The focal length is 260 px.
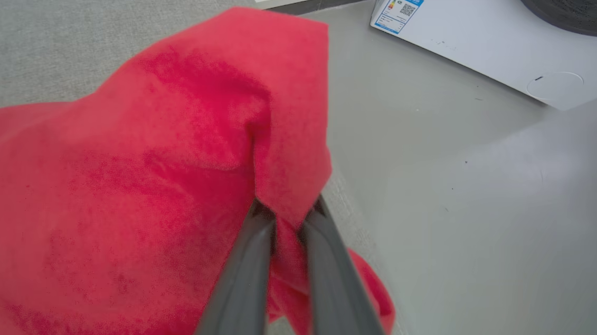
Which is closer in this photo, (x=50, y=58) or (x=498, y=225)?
(x=50, y=58)

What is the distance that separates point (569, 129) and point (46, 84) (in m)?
0.989

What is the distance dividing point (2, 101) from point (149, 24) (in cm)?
10.4

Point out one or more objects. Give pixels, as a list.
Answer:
- white washing machine (476,39)
- garment (132,186)
- pale floor (476,212)

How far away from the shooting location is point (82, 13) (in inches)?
6.62

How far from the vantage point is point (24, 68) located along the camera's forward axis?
0.145 metres

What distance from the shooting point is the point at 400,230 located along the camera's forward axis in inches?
18.84

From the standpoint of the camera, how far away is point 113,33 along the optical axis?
168 millimetres

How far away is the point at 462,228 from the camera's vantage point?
0.501 meters

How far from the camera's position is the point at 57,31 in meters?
0.158

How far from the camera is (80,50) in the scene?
0.158 m

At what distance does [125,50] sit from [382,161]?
459 millimetres

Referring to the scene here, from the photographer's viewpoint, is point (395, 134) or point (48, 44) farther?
point (395, 134)

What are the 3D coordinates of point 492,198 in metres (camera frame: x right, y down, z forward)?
(0.395, 0.063, 0.537)

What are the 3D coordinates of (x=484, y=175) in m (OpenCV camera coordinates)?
(0.390, 0.017, 0.553)

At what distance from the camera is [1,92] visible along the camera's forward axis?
5.38 inches

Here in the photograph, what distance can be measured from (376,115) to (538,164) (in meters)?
0.399
